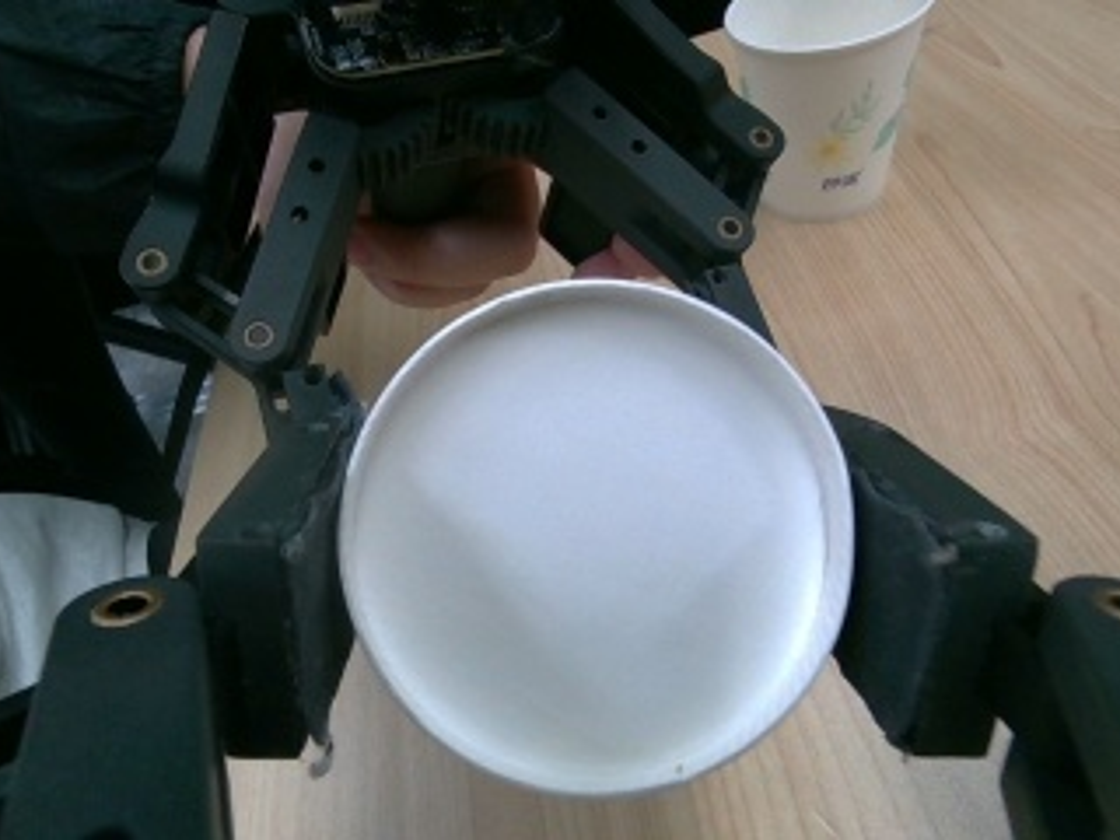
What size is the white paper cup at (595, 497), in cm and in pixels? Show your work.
Actual span ≈ 5.3 cm
Endpoints: (595, 281), (595, 792)
Apparent span = 792 - 281 = 511 px
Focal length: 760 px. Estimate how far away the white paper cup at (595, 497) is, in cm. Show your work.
Distance from the camera = focal length · actual span / apparent span = 760 · 5.3 / 511 = 7.9 cm
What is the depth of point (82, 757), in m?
0.052
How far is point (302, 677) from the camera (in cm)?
7.2
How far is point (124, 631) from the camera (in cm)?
6.4
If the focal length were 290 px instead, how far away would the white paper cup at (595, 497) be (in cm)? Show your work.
Distance from the camera = focal length · actual span / apparent span = 290 · 5.3 / 511 = 3.0 cm
